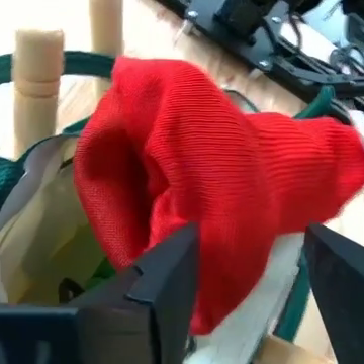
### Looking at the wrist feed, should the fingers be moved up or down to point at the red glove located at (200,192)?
Up.

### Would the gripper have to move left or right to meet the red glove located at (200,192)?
Left.

